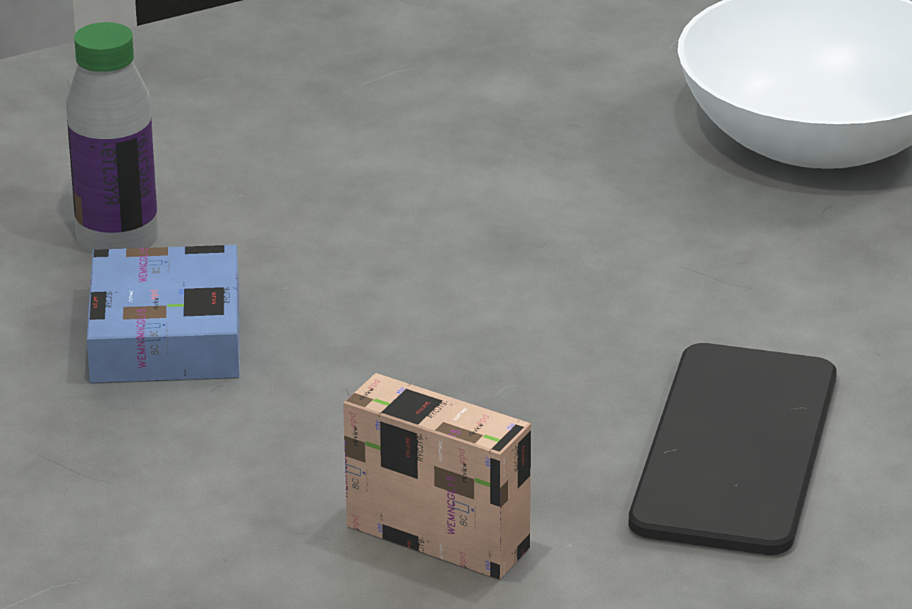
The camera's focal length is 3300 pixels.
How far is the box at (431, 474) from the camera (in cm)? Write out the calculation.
Actual span ≈ 8.9 cm
Opposite edges: (345, 446), (529, 506)
Apparent span = √((529 - 345)² + (506 - 446)²) = 194 px
Distance from the camera = focal length · actual span / apparent span = 3300 · 8.9 / 194 = 151.4 cm
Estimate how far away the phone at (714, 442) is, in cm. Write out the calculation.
Actual span ≈ 7.9 cm
Opposite edges: (657, 427), (812, 468)
Apparent span = √((812 - 657)² + (468 - 427)²) = 160 px
Distance from the camera = focal length · actual span / apparent span = 3300 · 7.9 / 160 = 162.9 cm
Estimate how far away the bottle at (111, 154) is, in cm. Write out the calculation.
Actual span ≈ 12.2 cm
Opposite edges: (102, 22), (118, 248)
Apparent span = √((118 - 102)² + (248 - 22)²) = 227 px
Distance from the camera = focal length · actual span / apparent span = 3300 · 12.2 / 227 = 177.4 cm
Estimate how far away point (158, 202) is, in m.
1.79
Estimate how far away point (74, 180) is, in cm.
173.5
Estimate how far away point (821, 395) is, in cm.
161.8
